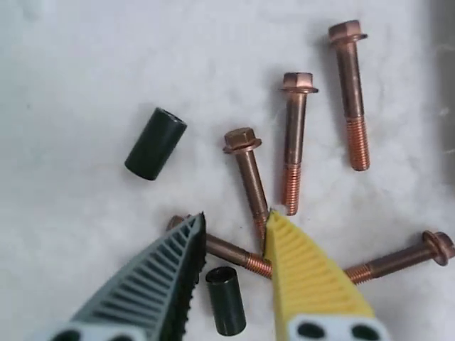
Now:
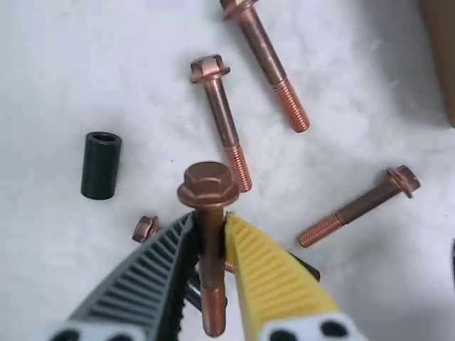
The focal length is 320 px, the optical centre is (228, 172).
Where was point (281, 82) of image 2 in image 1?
[358, 117]
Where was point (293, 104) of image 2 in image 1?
[361, 141]
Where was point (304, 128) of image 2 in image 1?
[363, 168]
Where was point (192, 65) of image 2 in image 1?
[286, 74]
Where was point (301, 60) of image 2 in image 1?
[377, 105]
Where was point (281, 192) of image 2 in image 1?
[320, 228]
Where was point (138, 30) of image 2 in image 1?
[243, 32]
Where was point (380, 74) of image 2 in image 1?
[439, 140]
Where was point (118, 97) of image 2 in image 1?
[198, 85]
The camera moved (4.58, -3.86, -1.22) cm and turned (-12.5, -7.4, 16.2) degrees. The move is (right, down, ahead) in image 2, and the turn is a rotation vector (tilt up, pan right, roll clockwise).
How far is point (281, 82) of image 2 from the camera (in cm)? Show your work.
Match in image 1: (358, 117)
Lens distortion: small
With the camera's turn undone = (358, 117) rotated by (12.5, 7.4, -16.2) degrees = (387, -11)
Parallax in x = 387 − 281 = 106 px
Pixels from centre = 387 − 228 = 159 px
Depth = (focal length × move right − pixels from centre × move ahead) / parallax = (320 × 4.58 − 159 × (-1.22)) / 106 = (1465.6 − (-193.98)) / 106 = 1659.58 / 106 = 15.7 cm
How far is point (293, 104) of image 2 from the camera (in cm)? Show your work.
Match in image 1: (361, 141)
Lens distortion: small
With the camera's turn undone = (361, 141) rotated by (12.5, 7.4, -16.2) degrees = (396, 16)
Parallax in x = 396 − 293 = 103 px
Pixels from centre = 396 − 228 = 168 px
Depth = (focal length × move right − pixels from centre × move ahead) / parallax = (320 × 4.58 − 168 × (-1.22)) / 103 = (1465.6 − (-204.96)) / 103 = 1670.56 / 103 = 16.2 cm
